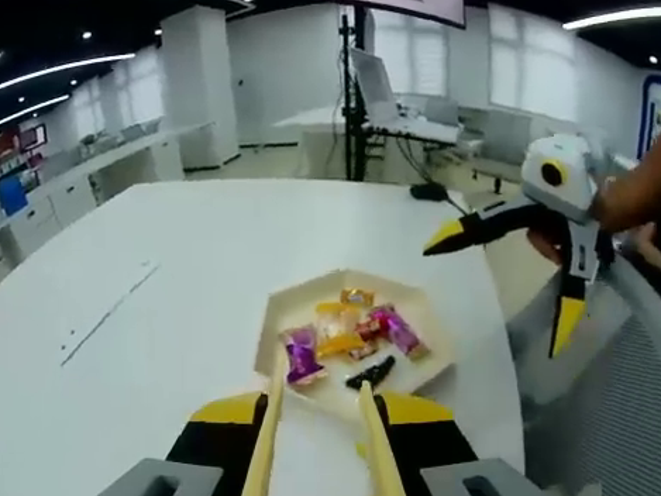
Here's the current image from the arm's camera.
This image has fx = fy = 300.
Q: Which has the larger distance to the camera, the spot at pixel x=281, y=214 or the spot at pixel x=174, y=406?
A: the spot at pixel x=281, y=214
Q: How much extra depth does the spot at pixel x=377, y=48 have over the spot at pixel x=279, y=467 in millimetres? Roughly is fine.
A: 3405 mm
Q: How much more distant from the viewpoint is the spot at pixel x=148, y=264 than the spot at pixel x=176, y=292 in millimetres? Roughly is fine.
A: 75 mm
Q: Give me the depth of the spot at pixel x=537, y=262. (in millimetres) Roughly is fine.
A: 1734 mm
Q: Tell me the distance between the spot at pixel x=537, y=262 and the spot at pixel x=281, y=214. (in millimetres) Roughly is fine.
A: 1917 mm
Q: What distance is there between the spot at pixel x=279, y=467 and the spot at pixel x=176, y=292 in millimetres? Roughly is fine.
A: 320 mm
